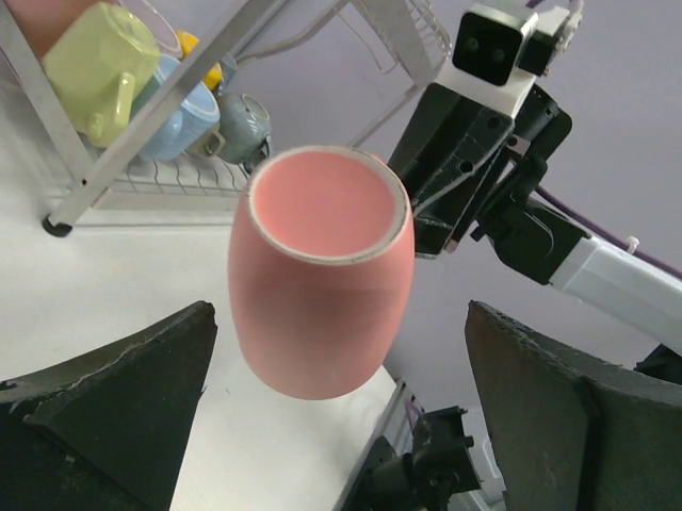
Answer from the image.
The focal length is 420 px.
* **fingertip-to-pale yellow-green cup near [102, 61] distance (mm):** 383
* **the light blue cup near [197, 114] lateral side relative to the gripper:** left
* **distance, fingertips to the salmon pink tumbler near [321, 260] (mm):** 25
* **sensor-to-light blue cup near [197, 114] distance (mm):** 476
